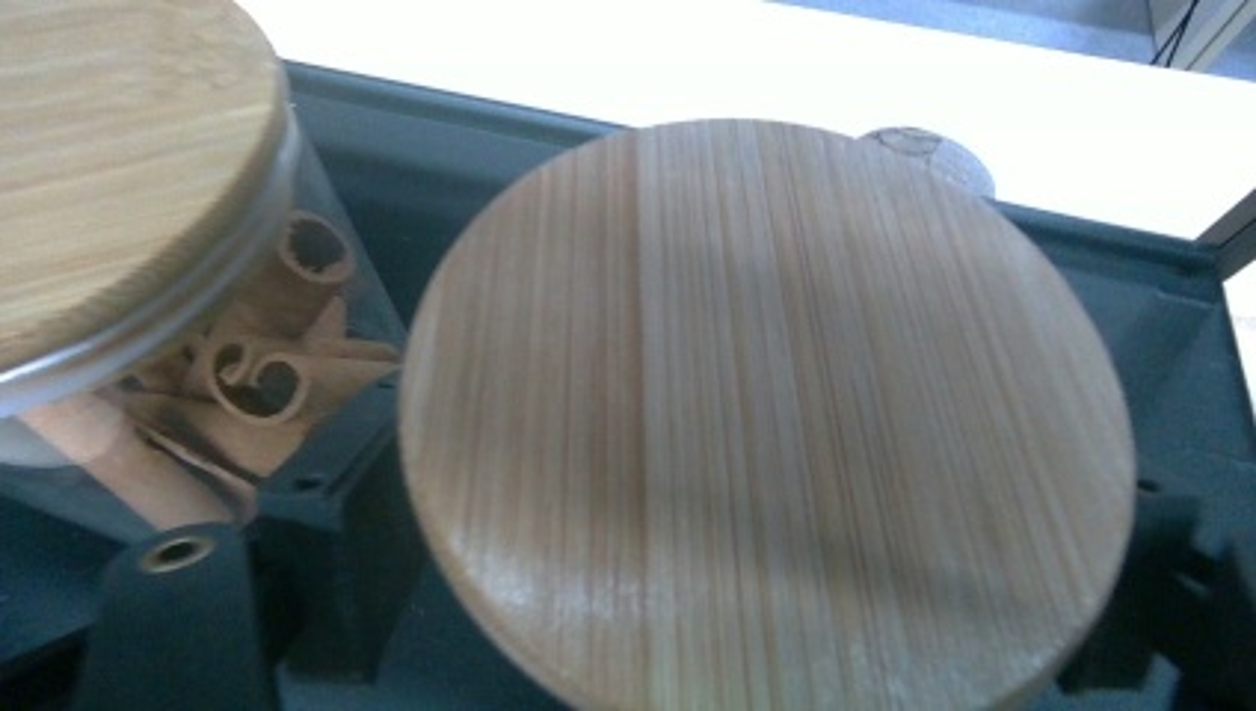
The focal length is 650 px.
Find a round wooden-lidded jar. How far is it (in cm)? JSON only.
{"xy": [762, 416], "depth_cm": 5.4}
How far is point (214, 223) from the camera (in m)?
0.069
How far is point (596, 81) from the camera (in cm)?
23.5
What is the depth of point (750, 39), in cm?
24.9
